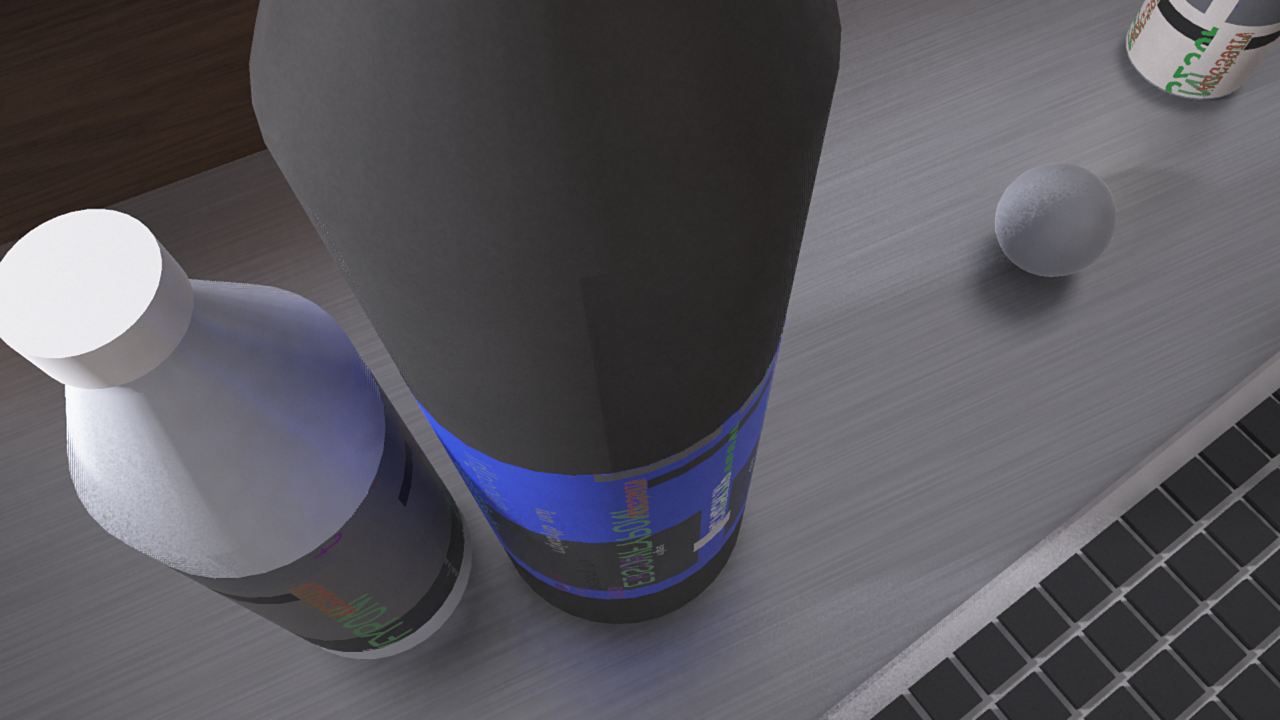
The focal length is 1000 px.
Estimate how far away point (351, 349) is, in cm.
23.3
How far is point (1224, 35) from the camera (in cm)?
39.1
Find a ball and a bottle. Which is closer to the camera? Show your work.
Ball: at (1055, 219), depth ≈ 35.9 cm
Bottle: at (236, 438), depth ≈ 20.2 cm
Comparison: 20.2 < 35.9
Answer: bottle
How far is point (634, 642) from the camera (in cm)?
33.7
